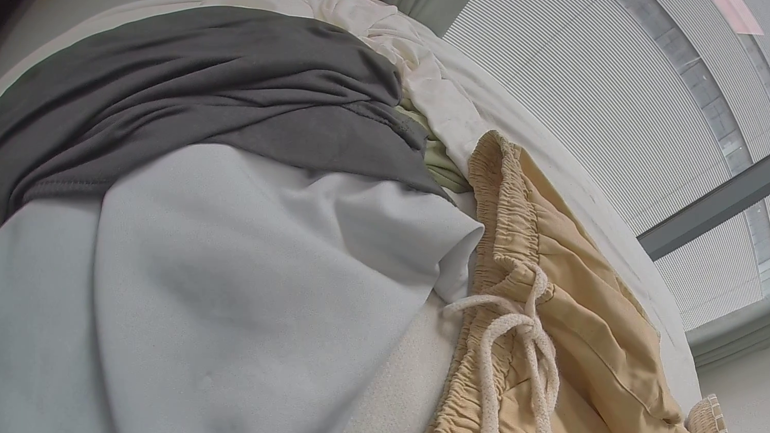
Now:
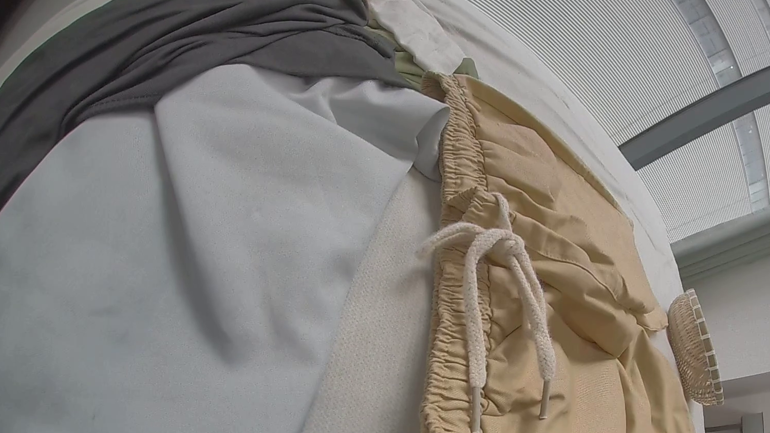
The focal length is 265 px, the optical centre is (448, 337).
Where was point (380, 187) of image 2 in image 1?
[381, 337]
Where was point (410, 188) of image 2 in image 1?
[425, 322]
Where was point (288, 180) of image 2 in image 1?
[255, 331]
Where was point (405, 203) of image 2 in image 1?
[415, 344]
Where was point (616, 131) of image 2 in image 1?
[632, 219]
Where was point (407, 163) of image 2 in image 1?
[423, 293]
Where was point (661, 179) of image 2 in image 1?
[676, 268]
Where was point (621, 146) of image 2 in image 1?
[639, 237]
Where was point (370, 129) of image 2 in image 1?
[379, 247]
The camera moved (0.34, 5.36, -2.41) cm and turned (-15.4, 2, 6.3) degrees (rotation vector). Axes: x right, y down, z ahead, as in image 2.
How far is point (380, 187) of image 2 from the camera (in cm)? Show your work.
Match in image 1: (381, 337)
Lens distortion: too large to triangulate
Estimated depth: about 13.0 cm
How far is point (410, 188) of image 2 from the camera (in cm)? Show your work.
Match in image 1: (425, 322)
Lens distortion: too large to triangulate
Estimated depth: about 15.8 cm
